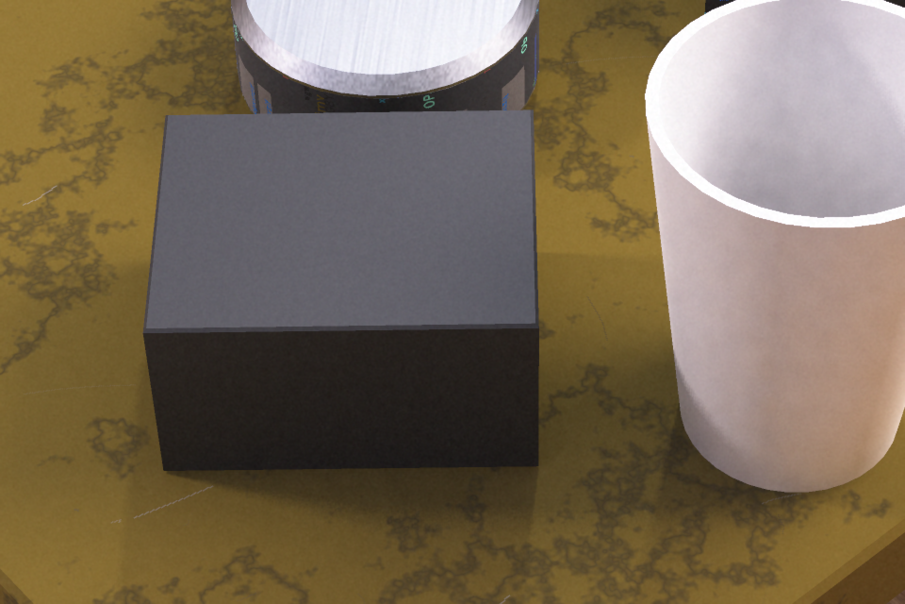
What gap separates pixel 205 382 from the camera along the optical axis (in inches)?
26.76

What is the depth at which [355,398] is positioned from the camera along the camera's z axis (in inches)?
26.92

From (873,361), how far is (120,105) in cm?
24.7

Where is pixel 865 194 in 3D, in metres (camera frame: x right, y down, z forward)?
(0.101, -0.026, 0.694)

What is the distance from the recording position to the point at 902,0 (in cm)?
78.0

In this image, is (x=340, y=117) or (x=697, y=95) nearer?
(x=697, y=95)

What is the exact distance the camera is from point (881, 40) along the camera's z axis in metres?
0.665

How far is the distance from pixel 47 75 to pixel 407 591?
0.696 ft

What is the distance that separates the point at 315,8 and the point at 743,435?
17.8 cm

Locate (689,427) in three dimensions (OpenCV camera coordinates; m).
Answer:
(0.059, 0.031, 0.704)

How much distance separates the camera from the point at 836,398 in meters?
0.665

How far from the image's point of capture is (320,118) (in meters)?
0.715

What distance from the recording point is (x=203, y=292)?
67.5cm

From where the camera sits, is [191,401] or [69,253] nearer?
[191,401]

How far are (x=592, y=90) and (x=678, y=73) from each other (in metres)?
0.142

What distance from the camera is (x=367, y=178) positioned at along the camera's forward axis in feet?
2.295

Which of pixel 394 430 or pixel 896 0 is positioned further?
pixel 896 0
